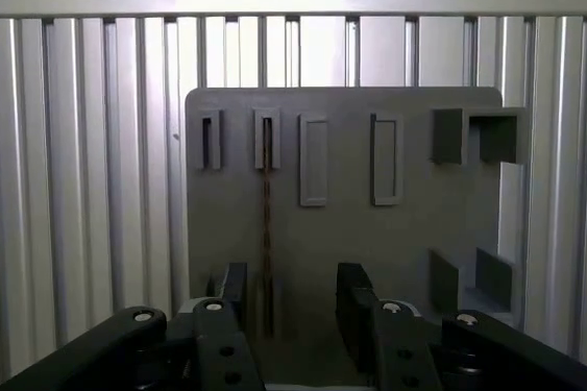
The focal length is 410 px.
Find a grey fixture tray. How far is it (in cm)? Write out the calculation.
Pixel: (385, 177)
Endpoints: (189, 237), (496, 235)
Size in the image = sqrt((496 - 189)**2 + (237 - 235)**2) = 307 px
Physical size ~ 20.5 cm
Distance from the camera = focal length * physical size / size in the image = 410 * 20.5 / 307 = 27.4 cm
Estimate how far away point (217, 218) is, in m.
0.27
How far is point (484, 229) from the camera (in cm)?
27.4
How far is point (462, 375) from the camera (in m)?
0.10
